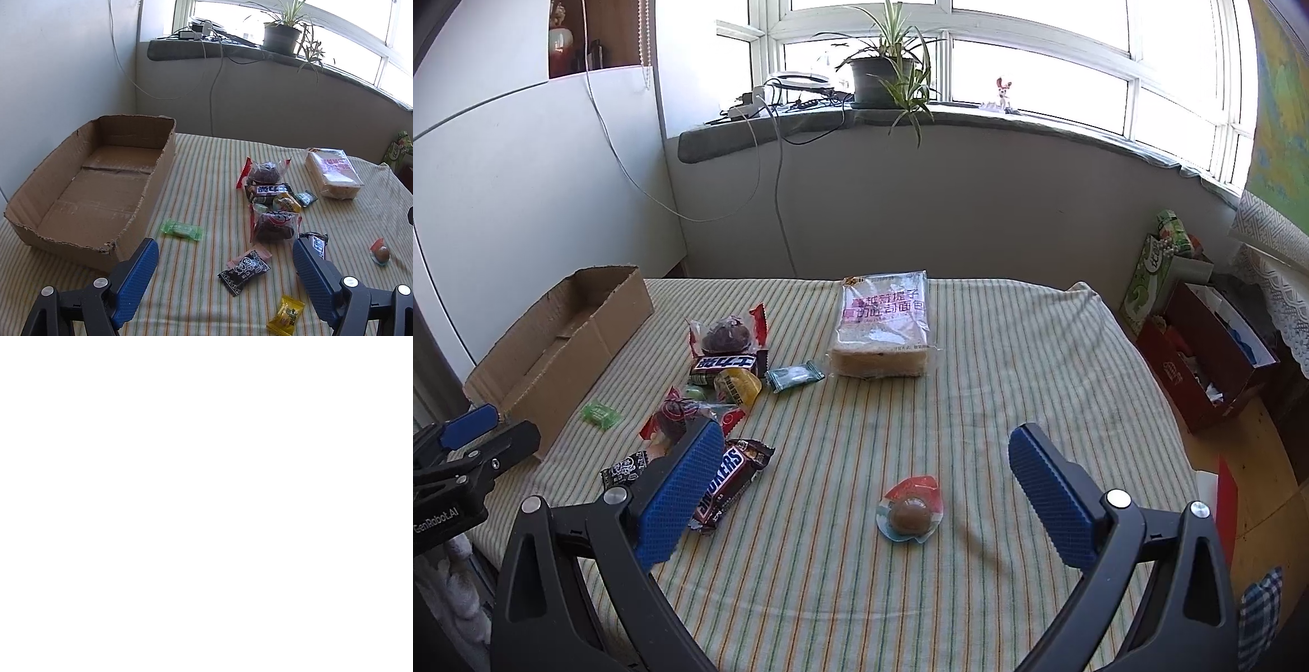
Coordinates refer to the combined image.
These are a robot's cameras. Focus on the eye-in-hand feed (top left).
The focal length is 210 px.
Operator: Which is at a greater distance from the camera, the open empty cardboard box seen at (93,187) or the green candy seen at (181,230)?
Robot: The open empty cardboard box.
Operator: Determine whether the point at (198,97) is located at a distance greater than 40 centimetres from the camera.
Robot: Yep.
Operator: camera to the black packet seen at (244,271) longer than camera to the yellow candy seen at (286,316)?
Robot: Yep.
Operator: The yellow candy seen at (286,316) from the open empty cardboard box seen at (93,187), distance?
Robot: 29.8 centimetres.
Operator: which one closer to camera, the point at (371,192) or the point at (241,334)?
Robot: The point at (241,334).
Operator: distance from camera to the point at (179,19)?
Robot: 111.3 centimetres.
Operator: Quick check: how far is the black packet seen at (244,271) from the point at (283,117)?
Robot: 66.6 centimetres.
